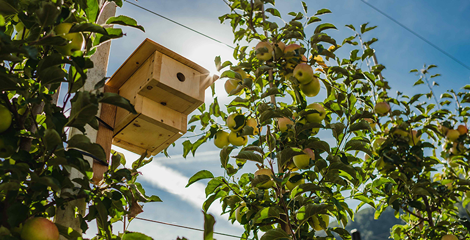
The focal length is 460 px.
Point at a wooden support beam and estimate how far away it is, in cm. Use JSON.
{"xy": [104, 134], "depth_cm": 122.5}
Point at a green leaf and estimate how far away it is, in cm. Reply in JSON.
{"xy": [124, 22], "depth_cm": 92.3}
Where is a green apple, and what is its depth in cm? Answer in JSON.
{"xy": [71, 37], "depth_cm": 88.6}
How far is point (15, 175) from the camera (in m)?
0.804
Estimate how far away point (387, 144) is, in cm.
178.8
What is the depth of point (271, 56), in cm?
141.8
